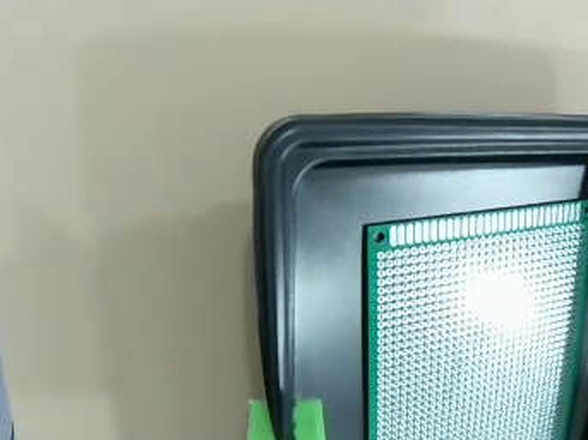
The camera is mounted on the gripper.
**How far into the scene is the spot at pixel <174, 26>, counting from the camera (cm)? Format: JSON**
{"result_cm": 15.0}

**what depth is the BCB at <479, 360> at
I need it in cm. Format: JSON**
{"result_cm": 16.6}

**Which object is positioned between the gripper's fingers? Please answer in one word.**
Tray

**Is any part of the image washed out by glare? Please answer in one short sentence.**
Yes, a bright reflection washes out part of the perforated board.

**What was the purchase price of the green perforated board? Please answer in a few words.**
The photo cannot show that.

